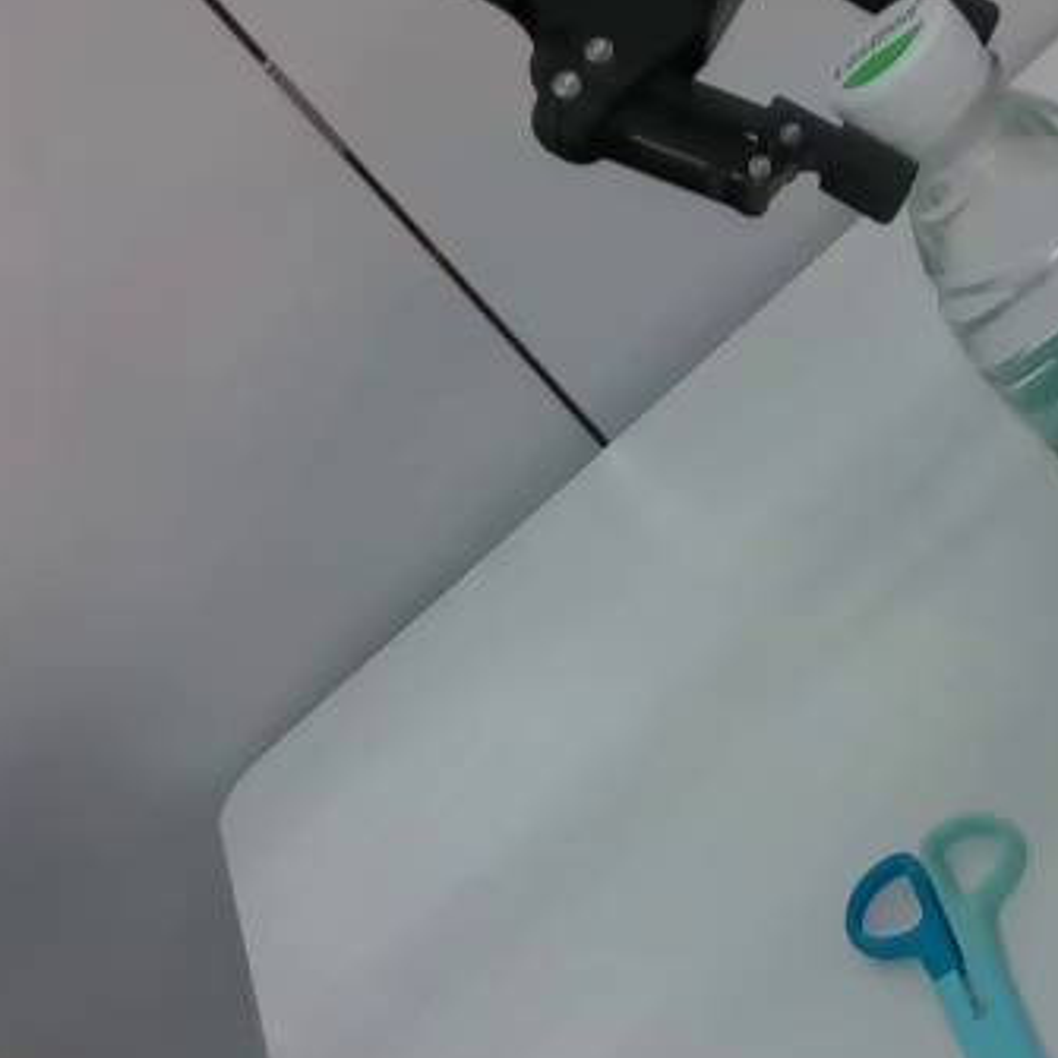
To move the scissors farther from the frame's centre, would a right or left pan of the camera help?
left
A hand reaching in from which edge of the photo is less likely to knock the cap at (907, 77), right or left?
left
Counting pixel columns from the left edge, does the scissors come before the middle column?
no
